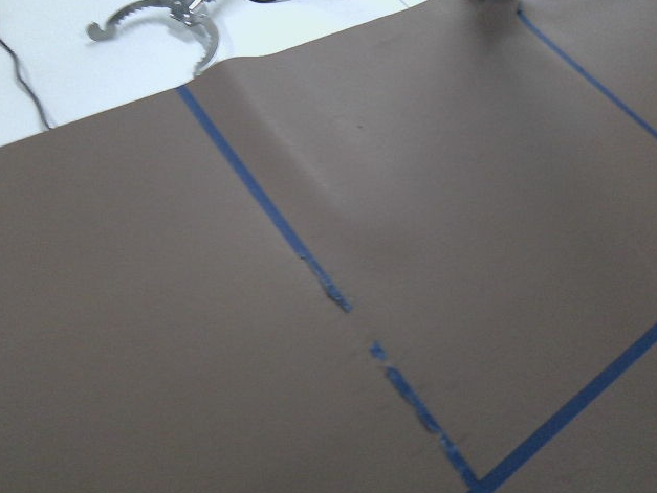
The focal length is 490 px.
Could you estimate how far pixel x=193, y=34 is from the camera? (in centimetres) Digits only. 63.1
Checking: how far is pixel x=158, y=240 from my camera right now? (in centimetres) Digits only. 36.7
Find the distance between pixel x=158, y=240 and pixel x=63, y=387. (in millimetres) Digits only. 119
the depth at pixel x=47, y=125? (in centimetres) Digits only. 53.2
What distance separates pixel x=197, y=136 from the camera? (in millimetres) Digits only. 419
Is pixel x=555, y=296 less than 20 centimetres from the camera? Nope
